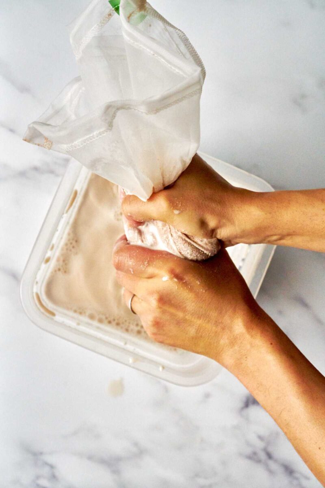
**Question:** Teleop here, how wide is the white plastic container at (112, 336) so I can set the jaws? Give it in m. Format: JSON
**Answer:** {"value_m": 0.238}

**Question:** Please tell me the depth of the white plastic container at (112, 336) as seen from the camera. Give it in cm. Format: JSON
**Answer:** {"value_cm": 71.4}

